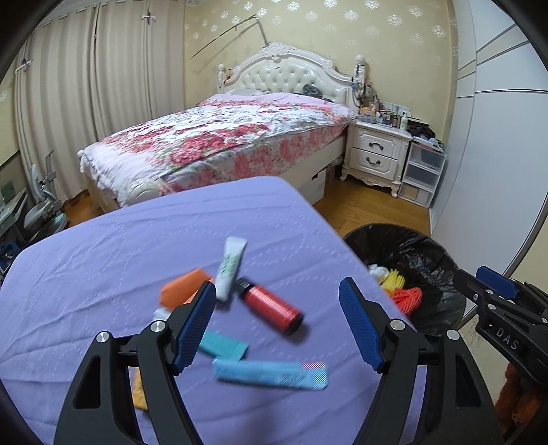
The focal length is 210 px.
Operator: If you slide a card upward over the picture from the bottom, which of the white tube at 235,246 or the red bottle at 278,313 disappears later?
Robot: The white tube.
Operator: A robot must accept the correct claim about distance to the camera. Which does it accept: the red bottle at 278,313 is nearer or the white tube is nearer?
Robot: The red bottle is nearer.
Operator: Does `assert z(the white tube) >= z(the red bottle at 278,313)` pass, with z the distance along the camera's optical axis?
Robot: Yes.
